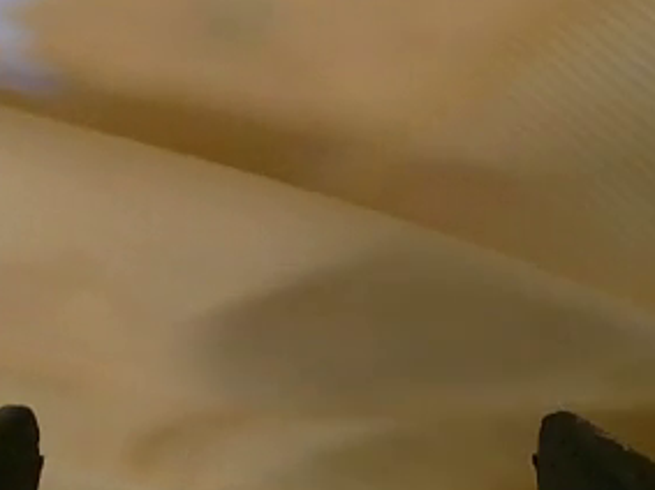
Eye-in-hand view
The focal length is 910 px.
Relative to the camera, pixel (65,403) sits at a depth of 24.8 centimetres.
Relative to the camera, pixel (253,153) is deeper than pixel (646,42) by 3.8 centimetres.
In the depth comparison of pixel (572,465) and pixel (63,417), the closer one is pixel (572,465).
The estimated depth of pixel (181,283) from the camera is 23.2 centimetres.
